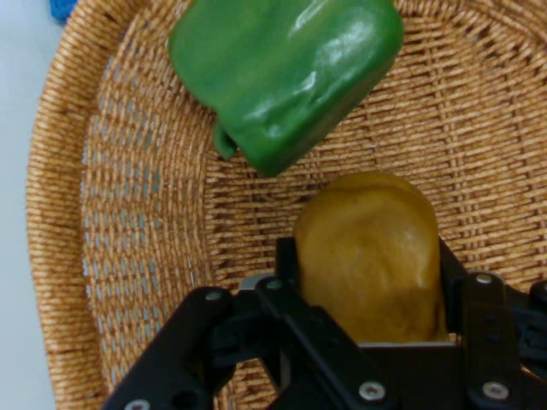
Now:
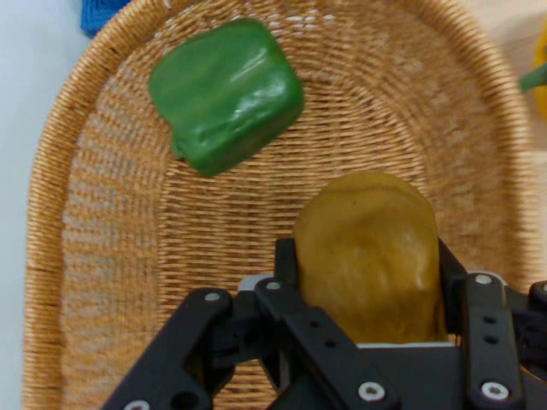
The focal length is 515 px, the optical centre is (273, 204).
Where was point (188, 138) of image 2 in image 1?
[245, 127]
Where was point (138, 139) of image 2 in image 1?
[160, 141]
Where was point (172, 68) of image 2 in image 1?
[203, 26]
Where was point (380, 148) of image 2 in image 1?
[514, 94]
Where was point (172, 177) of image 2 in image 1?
[215, 184]
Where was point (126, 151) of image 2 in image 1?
[148, 160]
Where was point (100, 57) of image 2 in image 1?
[91, 30]
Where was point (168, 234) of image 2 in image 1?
[224, 262]
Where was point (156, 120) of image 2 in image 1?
[181, 110]
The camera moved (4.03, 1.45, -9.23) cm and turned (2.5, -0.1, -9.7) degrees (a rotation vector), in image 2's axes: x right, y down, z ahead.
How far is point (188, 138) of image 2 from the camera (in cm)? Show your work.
Same point in image 1: (245, 127)
Lens distortion: small
With the camera's turn undone = (245, 127) rotated by (-2.5, 0.1, 9.7) degrees = (257, 146)
Shift in x = 257 − 188 = 69 px
Pixels from centre = 257 − 273 = -16 px
Depth = (focal length × move right − pixels from centre × move ahead) / shift = (515 × 4.03 − (-16) × (-9.23)) / 69 = (2075.45 − 147.68) / 69 = 1927.77 / 69 = 27.9 cm
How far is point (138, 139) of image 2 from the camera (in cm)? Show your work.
Same point in image 1: (160, 141)
Lens distortion: small
With the camera's turn undone = (160, 141) rotated by (-2.5, 0.1, 9.7) degrees = (172, 146)
Shift in x = 172 − 138 = 34 px
Pixels from centre = 172 − 273 = -101 px
Depth = (focal length × move right − pixels from centre × move ahead) / shift = (515 × 4.03 − (-101) × (-9.23)) / 34 = (2075.45 − 932.23) / 34 = 1143.22 / 34 = 33.6 cm
